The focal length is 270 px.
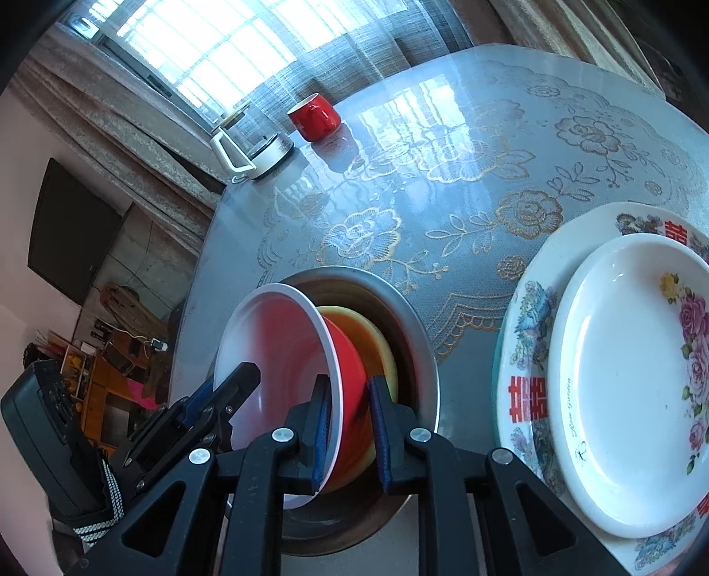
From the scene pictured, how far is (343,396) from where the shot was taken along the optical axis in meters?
0.095

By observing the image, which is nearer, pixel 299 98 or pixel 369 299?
pixel 369 299

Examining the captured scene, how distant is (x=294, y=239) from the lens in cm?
33.0

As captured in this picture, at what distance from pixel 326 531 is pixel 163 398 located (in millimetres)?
1444

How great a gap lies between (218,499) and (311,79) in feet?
3.796

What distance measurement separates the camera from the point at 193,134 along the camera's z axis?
73.0cm

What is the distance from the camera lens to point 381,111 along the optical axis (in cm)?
41.9

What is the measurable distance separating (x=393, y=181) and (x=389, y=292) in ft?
0.642

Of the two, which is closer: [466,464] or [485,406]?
[466,464]

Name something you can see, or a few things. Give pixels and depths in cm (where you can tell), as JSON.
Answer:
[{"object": "larger plate", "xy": [527, 355], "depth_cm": 10.3}, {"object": "big bowl", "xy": [417, 355], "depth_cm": 11.7}, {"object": "small plate", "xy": [621, 386]}]

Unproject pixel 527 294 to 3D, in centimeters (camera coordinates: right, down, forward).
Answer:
(8.8, -0.7, 11.2)

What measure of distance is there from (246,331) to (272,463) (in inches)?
4.33

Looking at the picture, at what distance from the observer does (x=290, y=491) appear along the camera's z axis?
0.066m

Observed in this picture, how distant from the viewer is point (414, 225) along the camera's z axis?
23.1 cm

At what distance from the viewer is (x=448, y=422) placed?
143mm

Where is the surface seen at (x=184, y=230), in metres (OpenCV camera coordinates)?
(-0.756, -0.362, 1.058)

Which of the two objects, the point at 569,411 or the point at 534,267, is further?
the point at 534,267

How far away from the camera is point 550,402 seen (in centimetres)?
8.6
